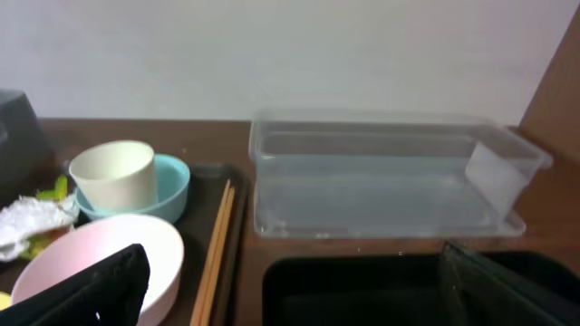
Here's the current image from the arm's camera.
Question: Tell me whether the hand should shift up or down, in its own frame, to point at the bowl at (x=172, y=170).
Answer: Down.

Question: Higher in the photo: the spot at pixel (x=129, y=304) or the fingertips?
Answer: The fingertips.

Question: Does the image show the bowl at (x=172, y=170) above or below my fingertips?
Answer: Above.

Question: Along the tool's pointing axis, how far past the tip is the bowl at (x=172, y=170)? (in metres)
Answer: 0.266 m.

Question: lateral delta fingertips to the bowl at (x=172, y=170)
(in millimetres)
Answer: Left by 150 mm.

